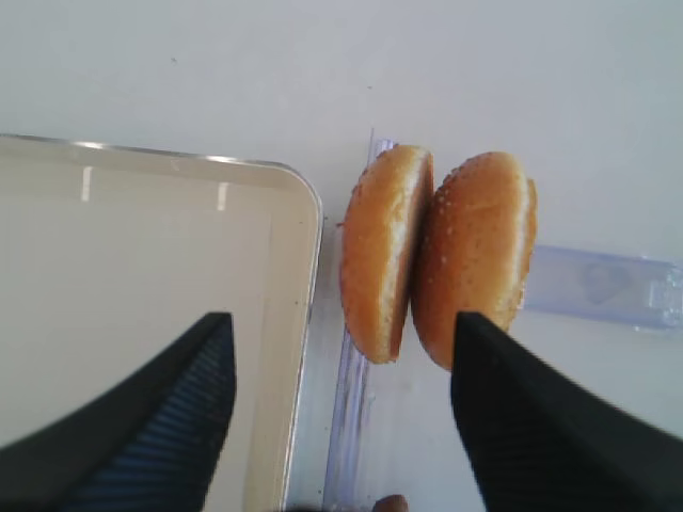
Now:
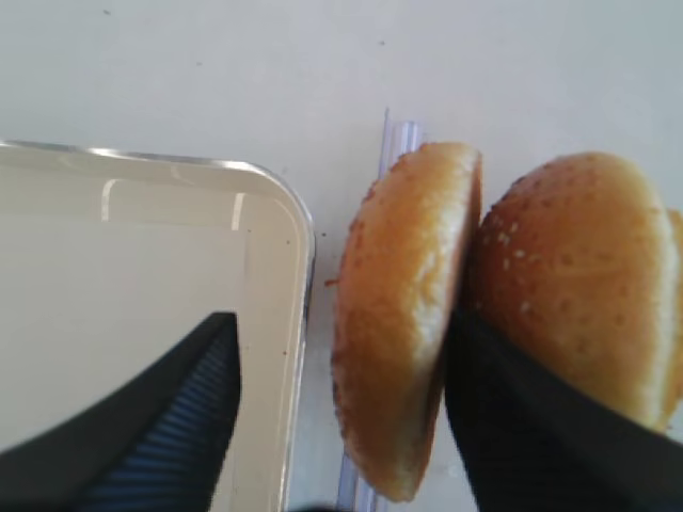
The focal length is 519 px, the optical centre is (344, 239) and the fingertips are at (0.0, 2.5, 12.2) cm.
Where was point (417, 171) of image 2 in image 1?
[392, 155]
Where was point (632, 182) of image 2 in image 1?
[508, 163]
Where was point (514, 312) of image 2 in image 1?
[444, 234]
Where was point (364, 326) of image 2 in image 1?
[361, 238]
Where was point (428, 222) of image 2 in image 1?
[398, 179]
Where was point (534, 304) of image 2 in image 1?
[454, 227]
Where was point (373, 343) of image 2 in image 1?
[366, 246]
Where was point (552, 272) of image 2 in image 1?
[464, 209]
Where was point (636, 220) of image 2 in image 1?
[507, 181]
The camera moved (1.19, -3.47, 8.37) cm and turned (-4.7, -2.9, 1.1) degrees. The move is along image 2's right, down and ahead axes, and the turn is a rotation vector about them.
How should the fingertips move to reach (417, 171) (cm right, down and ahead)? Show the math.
Match in image 1: (392, 155)
Lens distortion: small
Corrected for the turn = (392, 155) rotated by (4.7, 2.9, -1.1) degrees = (418, 109)
Shift in y = 109 - 171 = -62 px
Pixels from centre = 109 - 239 = -130 px
Depth = (focal length * move down - pixels from centre * move ahead) / shift = (519 * (-3.47) - (-130) * 8.37) / (-62) = (-1800.93 - (-1088.1)) / (-62) = -712.83 / (-62) = 11.5 cm
Right of the camera = (x - centre x) * depth / focal length = (417 - 344) * 11.5 / 519 = 1.6 cm
Down from the camera = (y - centre y) * depth / focal length = (171 - 239) * 11.5 / 519 = -1.5 cm
From the fingertips = (right, down, depth) - fingertips = (1.6, -1.5, 11.5) - (0.0, 2.5, 12.2) = (1.6, -4.0, -0.7) cm
If I closed now, would that point be between the fingertips? no
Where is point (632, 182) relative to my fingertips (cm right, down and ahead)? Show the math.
Match in image 1: (508, 163)
Lens distortion: small
Corrected for the turn = (508, 163) rotated by (4.7, 2.9, -1.1) degrees = (538, 114)
Shift in x = 538 - 632 = -94 px
Pixels from centre = 538 - 344 = 194 px
Depth = (focal length * move right - pixels from centre * move ahead) / shift = (519 * 1.19 - 194 * 8.37) / (-94) = (617.61 - 1623.78) / (-94) = -1006.17 / (-94) = 10.7 cm
Right of the camera = (x - centre x) * depth / focal length = (632 - 344) * 10.7 / 519 = 5.9 cm
Down from the camera = (y - centre y) * depth / focal length = (182 - 239) * 10.7 / 519 = -1.2 cm
From the fingertips = (right, down, depth) - fingertips = (5.9, -1.2, 10.7) - (0.0, 2.5, 12.2) = (5.9, -3.7, -1.5) cm
If I closed now, would that point be between the fingertips? no
